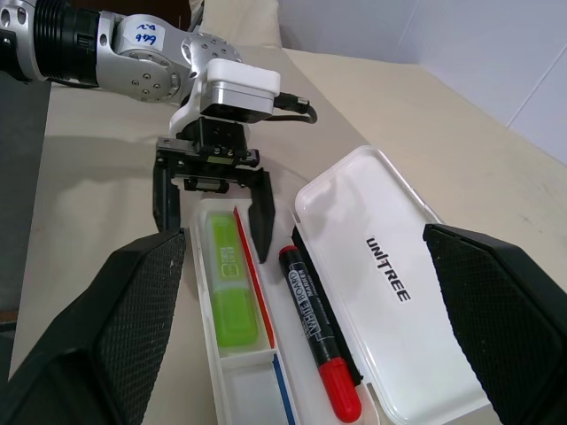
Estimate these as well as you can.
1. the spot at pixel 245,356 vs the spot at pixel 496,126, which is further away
the spot at pixel 496,126
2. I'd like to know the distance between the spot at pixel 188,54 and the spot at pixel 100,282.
about 23.8 centimeters
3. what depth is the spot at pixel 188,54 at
about 26.2 centimeters
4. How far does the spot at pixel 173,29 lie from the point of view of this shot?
about 26.2 centimeters
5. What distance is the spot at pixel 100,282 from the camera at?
about 6.7 centimeters
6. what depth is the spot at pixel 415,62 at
about 83.1 centimeters
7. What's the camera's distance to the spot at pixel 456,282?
about 8.6 centimeters
